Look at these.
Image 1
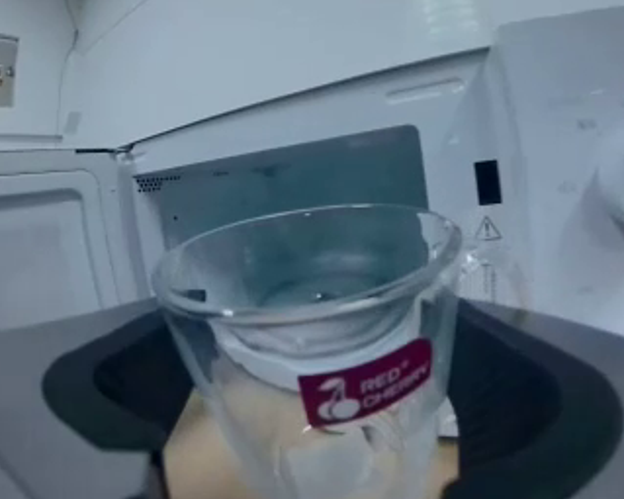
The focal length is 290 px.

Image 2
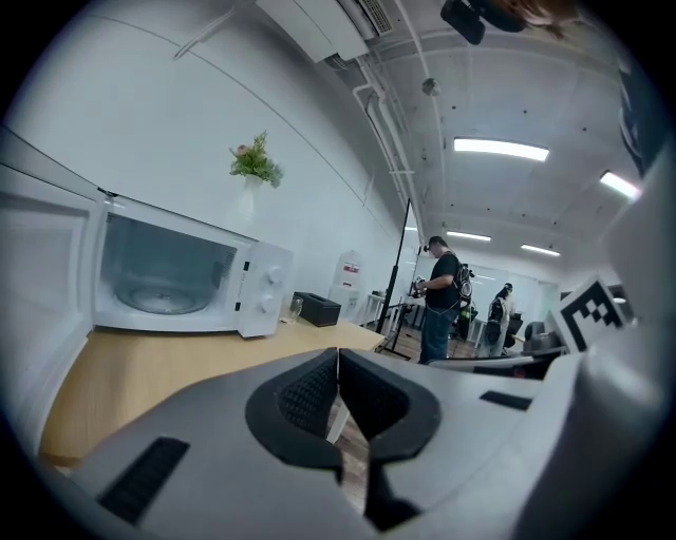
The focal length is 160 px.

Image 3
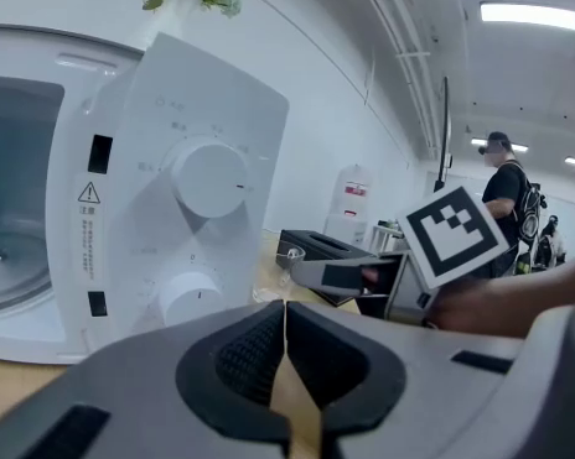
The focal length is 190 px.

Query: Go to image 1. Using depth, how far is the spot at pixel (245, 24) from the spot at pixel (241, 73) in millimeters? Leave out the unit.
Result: 225
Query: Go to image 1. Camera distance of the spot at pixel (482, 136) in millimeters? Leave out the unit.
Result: 128
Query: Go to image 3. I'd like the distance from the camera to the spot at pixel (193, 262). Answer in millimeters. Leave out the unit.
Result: 107
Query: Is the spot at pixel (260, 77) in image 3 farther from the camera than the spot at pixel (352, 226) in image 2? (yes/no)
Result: no
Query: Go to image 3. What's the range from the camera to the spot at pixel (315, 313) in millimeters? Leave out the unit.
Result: 94
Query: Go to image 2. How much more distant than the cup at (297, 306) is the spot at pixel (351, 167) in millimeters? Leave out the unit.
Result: 1345
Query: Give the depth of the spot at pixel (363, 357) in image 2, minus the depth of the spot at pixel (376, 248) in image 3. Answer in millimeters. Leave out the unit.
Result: -2962
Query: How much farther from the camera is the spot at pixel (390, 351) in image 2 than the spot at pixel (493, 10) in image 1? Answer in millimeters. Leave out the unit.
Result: 1587
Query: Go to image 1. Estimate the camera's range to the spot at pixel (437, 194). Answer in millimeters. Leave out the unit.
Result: 150
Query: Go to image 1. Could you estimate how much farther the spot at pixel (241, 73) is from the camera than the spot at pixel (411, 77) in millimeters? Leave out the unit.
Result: 927
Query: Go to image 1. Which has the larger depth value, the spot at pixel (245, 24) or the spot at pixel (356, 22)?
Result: spot at pixel (245, 24)
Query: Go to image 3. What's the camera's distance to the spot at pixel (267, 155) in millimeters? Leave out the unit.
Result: 119
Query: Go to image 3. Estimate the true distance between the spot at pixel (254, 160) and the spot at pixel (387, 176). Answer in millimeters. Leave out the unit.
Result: 3077
